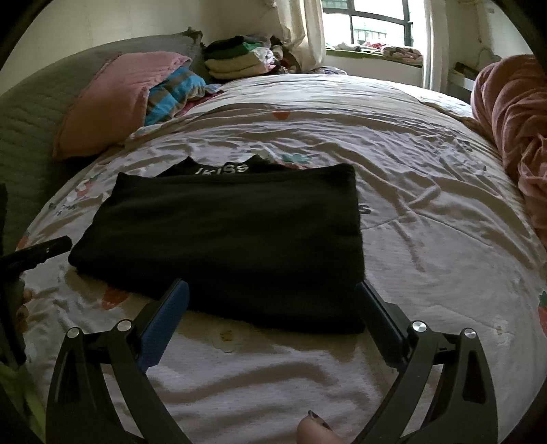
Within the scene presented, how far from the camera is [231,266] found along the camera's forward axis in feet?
0.626

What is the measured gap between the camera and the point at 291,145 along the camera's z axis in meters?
0.387

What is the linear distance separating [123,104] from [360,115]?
72.6cm

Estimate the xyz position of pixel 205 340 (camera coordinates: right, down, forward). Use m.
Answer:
(-0.057, 0.100, 0.154)

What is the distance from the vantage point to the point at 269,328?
158 millimetres

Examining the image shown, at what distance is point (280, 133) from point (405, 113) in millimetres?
458

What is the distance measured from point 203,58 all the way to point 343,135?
5.466ft

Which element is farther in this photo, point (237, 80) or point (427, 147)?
point (237, 80)

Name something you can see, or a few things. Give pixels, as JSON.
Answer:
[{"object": "window", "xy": [372, 24]}]

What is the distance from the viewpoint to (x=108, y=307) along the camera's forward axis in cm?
17.6

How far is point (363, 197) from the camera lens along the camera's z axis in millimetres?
263

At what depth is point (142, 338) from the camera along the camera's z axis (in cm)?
6.0

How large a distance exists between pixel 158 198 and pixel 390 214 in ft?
1.089

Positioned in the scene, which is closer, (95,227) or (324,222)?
(324,222)

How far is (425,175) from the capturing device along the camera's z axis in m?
0.258

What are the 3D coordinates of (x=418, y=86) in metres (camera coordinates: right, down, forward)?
(1.864, -1.741, 1.724)

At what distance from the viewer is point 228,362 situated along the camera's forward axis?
5.45 inches

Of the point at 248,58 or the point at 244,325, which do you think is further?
the point at 248,58
